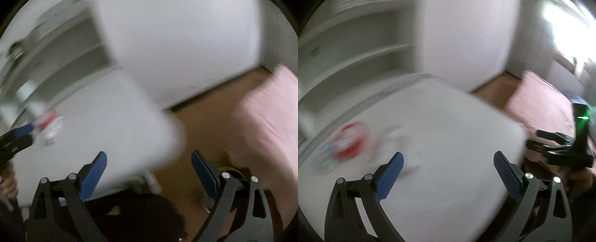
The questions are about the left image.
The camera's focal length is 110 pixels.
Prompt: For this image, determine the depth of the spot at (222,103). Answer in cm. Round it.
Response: 98 centimeters

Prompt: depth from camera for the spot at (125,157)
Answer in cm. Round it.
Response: 15 centimeters

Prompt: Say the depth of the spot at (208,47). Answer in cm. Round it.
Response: 73 centimeters

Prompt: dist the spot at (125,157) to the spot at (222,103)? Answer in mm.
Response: 1158 millimeters

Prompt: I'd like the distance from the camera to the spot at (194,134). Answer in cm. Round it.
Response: 86 centimeters

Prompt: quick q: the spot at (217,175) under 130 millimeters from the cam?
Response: Yes

